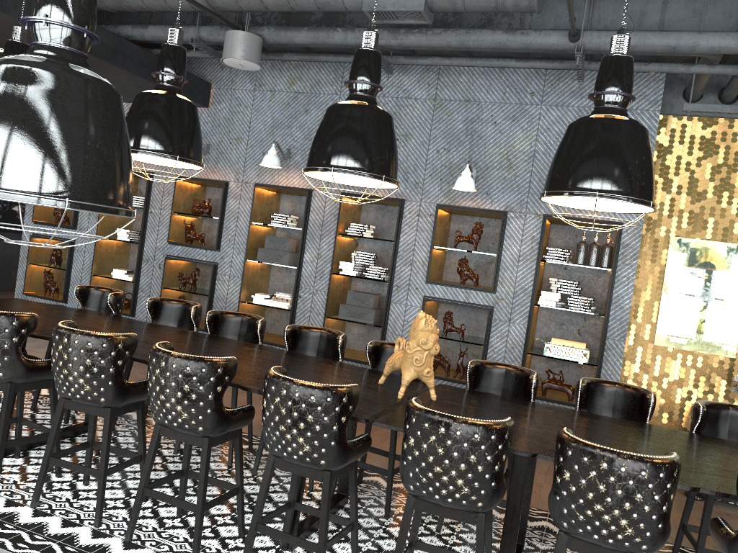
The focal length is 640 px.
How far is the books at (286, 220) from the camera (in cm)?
754.0
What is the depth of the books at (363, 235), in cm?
721.0
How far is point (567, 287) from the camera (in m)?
6.45
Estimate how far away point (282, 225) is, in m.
7.54
